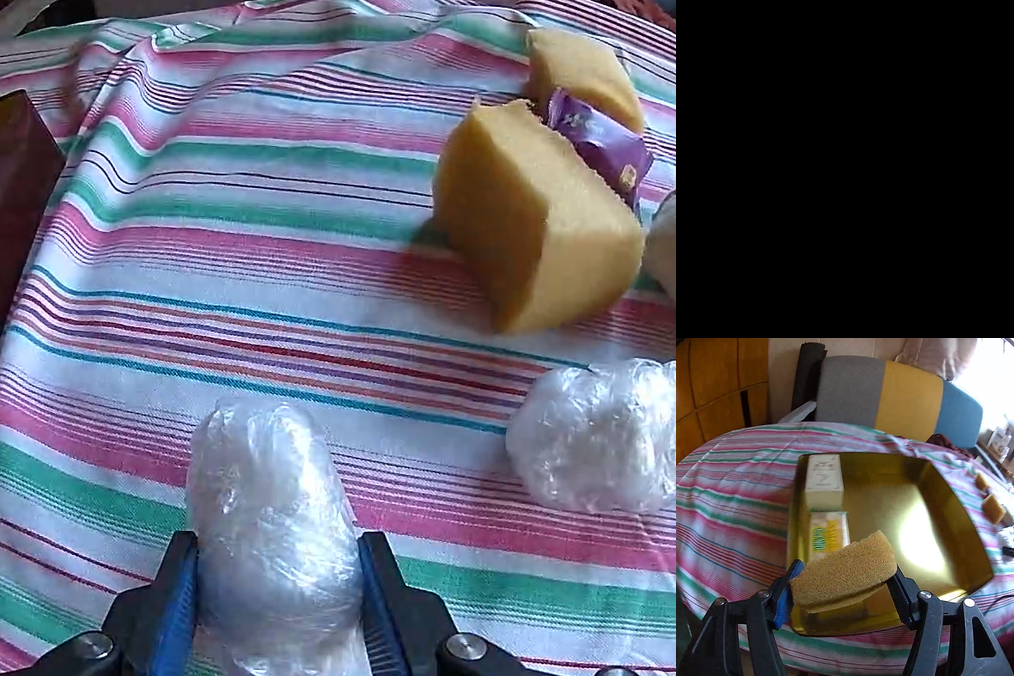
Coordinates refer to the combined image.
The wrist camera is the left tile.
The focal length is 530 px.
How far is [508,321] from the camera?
0.183m

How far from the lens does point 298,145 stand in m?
0.250

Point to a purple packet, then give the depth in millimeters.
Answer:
(602, 147), 208 millimeters

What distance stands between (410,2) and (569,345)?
29.0cm

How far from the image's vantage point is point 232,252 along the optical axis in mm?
212

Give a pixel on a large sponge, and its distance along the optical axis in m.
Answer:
[537, 226], 0.156 m

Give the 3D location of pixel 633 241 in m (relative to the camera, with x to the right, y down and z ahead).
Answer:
(0.105, -0.036, 0.164)

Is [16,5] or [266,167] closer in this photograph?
[266,167]

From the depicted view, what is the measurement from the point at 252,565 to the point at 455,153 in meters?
0.159

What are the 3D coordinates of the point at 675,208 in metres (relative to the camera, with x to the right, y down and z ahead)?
(0.138, -0.056, 0.179)

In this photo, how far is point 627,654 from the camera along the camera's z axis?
0.121 metres

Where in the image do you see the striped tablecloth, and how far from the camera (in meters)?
(202,252), 0.213 meters

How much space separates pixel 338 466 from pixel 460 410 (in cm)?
4.5

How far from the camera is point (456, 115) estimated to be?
26.3 centimetres

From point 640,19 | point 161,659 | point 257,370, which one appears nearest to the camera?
point 161,659

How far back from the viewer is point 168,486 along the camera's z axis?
0.512 feet

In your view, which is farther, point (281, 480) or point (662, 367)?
point (662, 367)

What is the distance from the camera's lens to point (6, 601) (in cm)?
12.7

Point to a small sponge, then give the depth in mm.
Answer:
(582,70), 235 mm

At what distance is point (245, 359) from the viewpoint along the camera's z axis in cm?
18.3

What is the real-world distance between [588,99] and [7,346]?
29.0 cm
